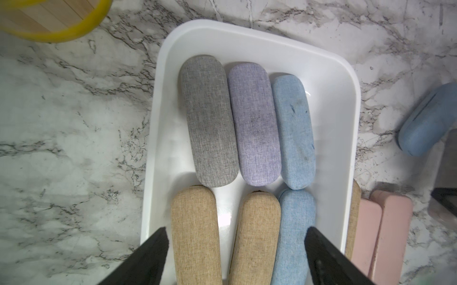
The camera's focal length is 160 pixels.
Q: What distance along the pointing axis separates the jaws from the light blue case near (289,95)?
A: 0.163 meters
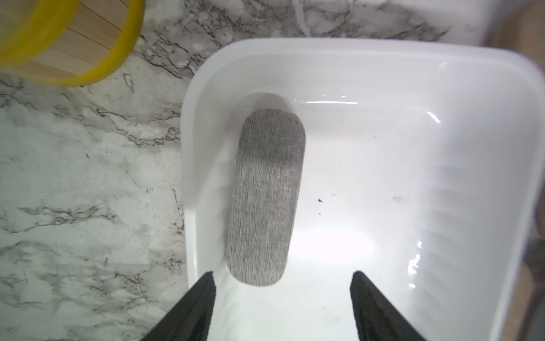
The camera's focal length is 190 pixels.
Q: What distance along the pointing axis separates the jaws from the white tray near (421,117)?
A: 0.119 meters
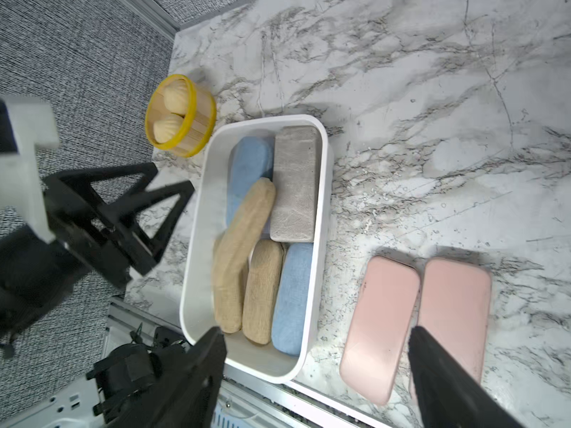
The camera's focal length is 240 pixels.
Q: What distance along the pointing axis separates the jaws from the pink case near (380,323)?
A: 0.154 meters
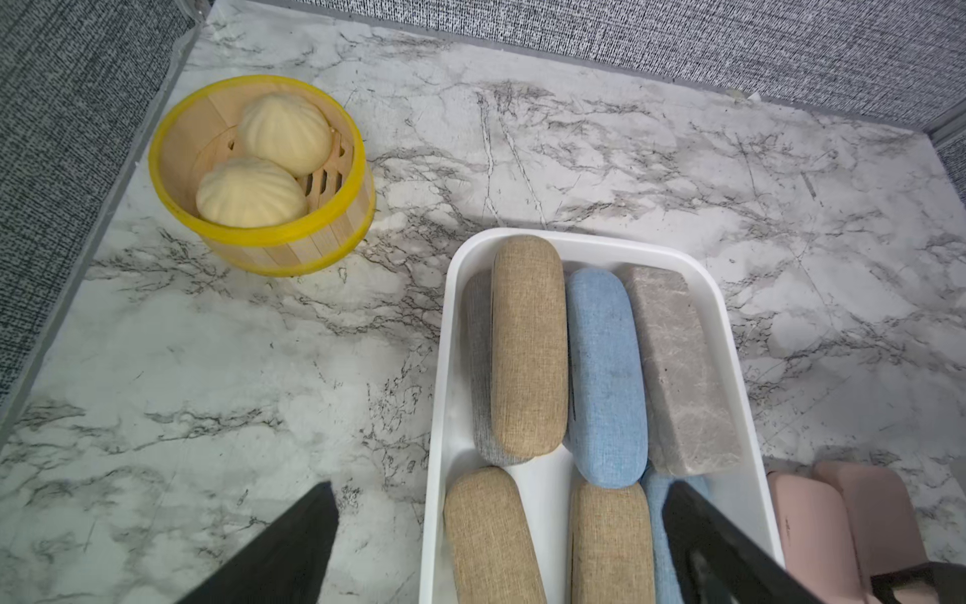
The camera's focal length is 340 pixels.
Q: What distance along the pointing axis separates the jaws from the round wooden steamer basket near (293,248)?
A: 0.210 meters
